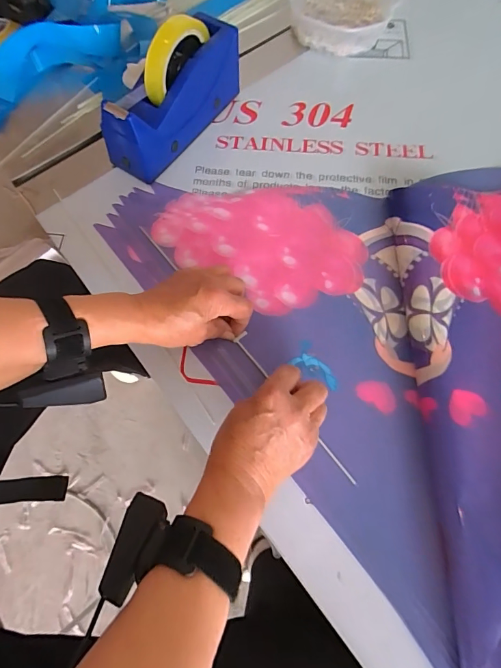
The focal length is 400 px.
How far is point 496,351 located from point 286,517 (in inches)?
10.09

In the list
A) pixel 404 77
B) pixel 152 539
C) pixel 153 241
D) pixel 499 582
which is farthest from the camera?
pixel 404 77

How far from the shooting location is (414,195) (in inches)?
18.23

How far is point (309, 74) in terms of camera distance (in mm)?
560

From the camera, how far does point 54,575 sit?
2.399ft

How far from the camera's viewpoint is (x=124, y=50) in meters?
0.565

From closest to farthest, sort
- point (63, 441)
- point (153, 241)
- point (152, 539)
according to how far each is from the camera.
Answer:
point (152, 539)
point (153, 241)
point (63, 441)

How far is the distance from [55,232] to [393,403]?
1.400ft

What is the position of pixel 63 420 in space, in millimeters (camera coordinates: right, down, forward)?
(-394, 177, 814)

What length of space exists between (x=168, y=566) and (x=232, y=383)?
0.615ft

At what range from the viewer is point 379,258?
1.533 feet

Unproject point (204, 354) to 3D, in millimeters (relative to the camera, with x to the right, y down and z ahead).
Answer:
(-52, 20, 429)

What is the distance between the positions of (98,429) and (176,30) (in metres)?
0.718

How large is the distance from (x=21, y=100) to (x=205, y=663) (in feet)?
2.201

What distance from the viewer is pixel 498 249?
46.6 cm

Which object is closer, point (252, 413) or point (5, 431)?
point (252, 413)

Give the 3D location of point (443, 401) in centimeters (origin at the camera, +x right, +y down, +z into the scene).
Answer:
(17.3, 5.9, 39.4)

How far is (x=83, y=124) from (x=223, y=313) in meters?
0.372

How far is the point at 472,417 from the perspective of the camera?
0.389m

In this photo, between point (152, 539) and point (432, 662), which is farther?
point (432, 662)

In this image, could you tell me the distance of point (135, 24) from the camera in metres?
0.569

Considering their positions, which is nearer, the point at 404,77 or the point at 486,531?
the point at 486,531

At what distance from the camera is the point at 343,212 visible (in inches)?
19.09
